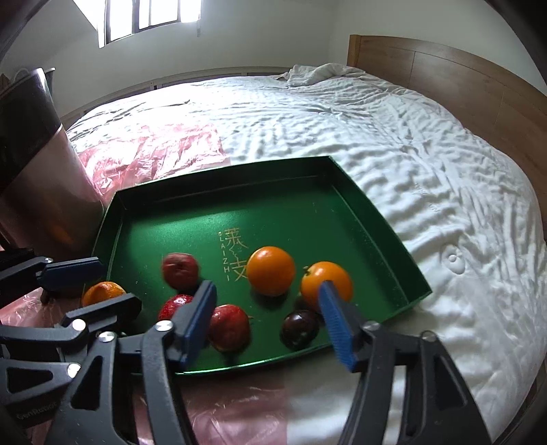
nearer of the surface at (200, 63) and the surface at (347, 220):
the surface at (347, 220)
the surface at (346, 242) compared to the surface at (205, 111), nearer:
the surface at (346, 242)
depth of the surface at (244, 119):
45.7 centimeters
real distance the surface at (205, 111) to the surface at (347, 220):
51.0 centimeters
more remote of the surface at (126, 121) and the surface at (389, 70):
the surface at (389, 70)
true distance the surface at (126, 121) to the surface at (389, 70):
135.4 centimeters
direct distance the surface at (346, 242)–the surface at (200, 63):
192.7 centimeters
